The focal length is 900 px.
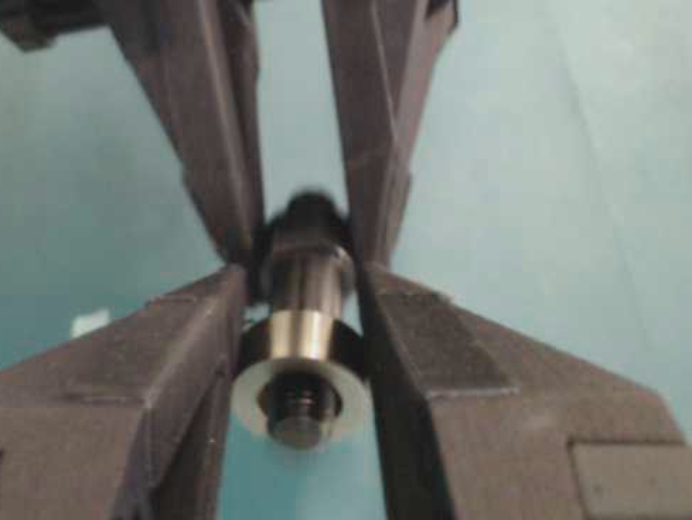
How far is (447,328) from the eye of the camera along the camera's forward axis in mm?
112

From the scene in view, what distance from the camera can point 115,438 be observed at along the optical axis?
0.079 m

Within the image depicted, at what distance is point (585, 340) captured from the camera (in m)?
0.299

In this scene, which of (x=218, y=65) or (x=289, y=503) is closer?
(x=218, y=65)

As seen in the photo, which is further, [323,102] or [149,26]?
[323,102]

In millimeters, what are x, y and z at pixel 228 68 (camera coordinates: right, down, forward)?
(-21, -34, 158)

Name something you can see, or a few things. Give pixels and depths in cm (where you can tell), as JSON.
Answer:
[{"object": "shaft", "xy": [309, 281], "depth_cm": 16.1}, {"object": "washer", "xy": [252, 393]}]

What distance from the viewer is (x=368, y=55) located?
0.469 feet

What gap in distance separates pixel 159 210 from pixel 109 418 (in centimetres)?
23.1

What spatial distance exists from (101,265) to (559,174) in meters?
0.170

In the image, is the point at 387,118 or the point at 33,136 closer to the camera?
the point at 387,118

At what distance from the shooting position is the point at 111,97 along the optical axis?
332 millimetres

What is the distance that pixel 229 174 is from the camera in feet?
0.485

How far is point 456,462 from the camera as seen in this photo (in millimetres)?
77

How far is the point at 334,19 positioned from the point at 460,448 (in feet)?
0.280

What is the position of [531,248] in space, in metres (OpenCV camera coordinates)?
(0.065, -0.004, 0.317)

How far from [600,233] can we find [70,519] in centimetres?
28.1

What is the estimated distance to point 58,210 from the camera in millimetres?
300
